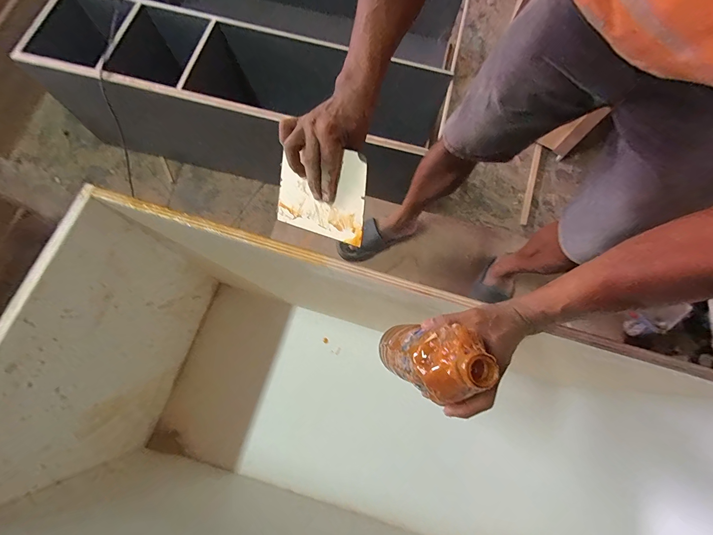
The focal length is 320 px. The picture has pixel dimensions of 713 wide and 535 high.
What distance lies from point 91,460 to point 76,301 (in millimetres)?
399

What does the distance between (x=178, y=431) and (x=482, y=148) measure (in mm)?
1045

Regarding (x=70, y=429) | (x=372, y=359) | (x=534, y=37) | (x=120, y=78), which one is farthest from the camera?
(x=120, y=78)

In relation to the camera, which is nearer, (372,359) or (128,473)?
(128,473)

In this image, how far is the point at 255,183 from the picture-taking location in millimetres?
2170

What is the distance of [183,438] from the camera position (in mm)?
895

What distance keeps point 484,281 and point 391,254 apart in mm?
311

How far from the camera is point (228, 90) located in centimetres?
176.3

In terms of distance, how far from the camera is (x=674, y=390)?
747mm

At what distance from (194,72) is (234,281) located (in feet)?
3.808

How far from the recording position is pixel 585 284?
1.188 ft

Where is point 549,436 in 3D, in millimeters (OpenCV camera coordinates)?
(547, 479, 918)

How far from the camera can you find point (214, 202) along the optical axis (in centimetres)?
206.6

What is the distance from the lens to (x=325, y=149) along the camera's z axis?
15.66 inches

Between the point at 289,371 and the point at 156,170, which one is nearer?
the point at 289,371

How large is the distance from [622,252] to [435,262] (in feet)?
2.460

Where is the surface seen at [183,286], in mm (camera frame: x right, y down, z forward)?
(-450, 49, 846)

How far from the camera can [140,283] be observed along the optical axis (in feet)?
2.226

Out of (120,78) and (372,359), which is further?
(120,78)

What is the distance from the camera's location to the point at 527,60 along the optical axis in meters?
0.516

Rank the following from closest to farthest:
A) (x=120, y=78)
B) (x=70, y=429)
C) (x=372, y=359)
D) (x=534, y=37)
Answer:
(x=534, y=37), (x=70, y=429), (x=372, y=359), (x=120, y=78)

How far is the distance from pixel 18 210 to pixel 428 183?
2.526 metres

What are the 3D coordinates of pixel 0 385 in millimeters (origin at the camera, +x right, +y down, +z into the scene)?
(-503, 167, 459)
